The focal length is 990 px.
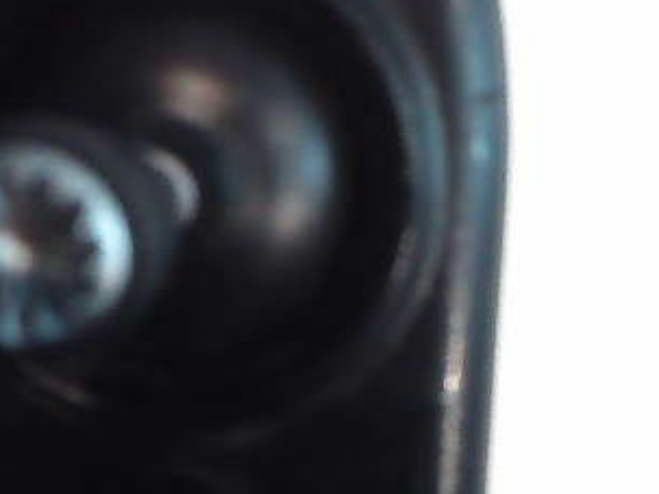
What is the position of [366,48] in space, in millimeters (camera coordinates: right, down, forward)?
(2, -12, 61)

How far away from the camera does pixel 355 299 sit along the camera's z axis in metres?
0.064

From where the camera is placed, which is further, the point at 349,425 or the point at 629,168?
the point at 629,168

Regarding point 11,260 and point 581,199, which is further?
point 581,199

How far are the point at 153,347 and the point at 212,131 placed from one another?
1.5cm

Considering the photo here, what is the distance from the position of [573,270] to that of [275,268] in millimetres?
44

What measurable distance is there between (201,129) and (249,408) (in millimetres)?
19

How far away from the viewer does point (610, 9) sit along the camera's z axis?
0.091m

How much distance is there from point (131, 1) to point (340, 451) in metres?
0.032

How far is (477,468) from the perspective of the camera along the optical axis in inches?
2.66

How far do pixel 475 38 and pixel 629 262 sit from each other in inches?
1.72

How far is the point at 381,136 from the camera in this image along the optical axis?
0.062 metres

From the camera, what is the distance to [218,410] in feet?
0.215

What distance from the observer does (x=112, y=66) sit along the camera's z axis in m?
0.064

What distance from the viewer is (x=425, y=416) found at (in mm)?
65

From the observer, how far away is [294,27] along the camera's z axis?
62mm

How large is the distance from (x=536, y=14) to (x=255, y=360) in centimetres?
4.6

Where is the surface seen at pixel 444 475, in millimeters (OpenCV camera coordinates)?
(8, 15, 66)

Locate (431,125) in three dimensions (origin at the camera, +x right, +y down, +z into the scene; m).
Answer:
(0.006, -0.008, 0.062)

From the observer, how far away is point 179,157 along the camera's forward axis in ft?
0.208

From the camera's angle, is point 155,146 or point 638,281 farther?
point 638,281
